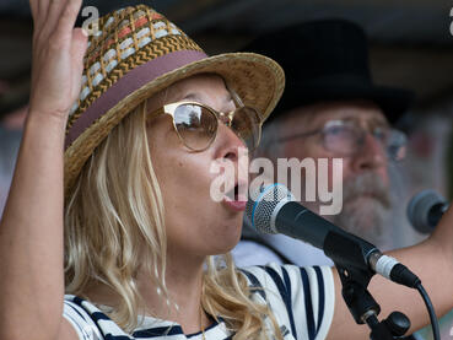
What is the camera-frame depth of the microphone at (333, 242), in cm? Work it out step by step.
Edge pixels: (262, 187), (417, 287)
Physical size parallel to the image plane ≈ 20.3 cm
Apparent size = sqrt((417 - 262)^2 + (287 - 187)^2) = 184 px
Focal length ≈ 3050 px
Distance from the camera = focal length * physical size / apparent size = 3050 * 20.3 / 184 = 336.5 cm
